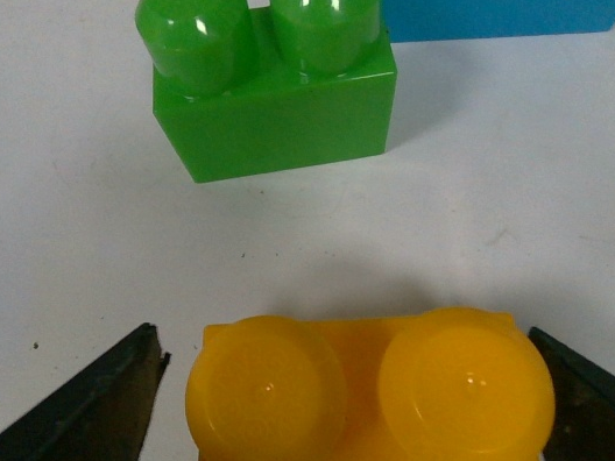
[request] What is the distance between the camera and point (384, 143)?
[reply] approx. 0.146 m
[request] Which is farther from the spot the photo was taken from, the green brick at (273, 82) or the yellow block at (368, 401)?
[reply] the green brick
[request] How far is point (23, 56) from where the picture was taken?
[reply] approx. 0.182 m
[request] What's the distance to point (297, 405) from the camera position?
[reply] approx. 0.067 m
